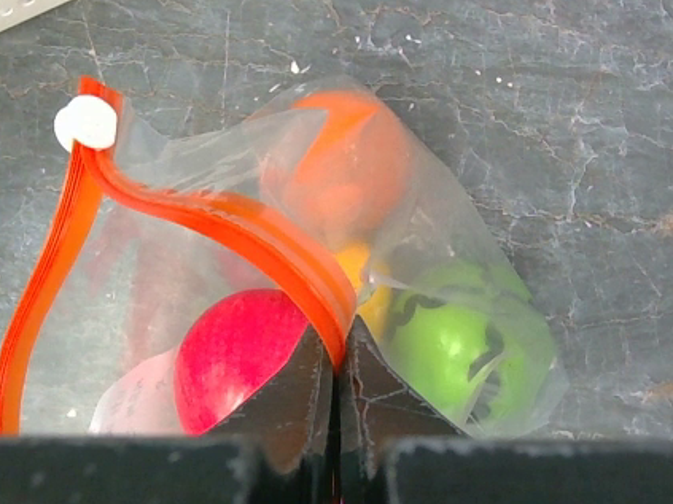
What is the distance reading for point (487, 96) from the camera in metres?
0.375

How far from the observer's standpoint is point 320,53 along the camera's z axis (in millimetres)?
380

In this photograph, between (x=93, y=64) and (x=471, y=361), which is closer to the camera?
(x=471, y=361)

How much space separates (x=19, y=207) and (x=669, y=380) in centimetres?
40.3

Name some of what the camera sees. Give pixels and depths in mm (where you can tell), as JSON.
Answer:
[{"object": "round green fruit", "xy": [457, 345], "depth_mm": 281}, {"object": "clear bag", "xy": [473, 250]}, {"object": "red apple", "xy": [234, 361]}, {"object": "zipper", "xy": [202, 210]}]

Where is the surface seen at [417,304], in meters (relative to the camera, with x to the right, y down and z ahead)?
(0.039, 0.025, 0.297)

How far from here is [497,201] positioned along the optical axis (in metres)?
0.370

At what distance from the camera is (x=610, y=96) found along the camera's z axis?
372 millimetres

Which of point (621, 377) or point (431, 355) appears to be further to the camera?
point (621, 377)

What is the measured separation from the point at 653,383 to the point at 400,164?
0.649 ft

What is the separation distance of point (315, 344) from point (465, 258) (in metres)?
0.251

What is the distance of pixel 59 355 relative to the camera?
373mm

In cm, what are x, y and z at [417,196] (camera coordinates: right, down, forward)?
(4.6, -3.2, 35.2)

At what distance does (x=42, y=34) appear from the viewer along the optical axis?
386 millimetres

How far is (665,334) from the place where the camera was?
36.2cm

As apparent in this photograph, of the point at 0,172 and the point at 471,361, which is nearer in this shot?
the point at 471,361

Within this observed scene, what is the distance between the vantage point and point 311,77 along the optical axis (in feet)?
1.244

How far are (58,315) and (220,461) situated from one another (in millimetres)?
377
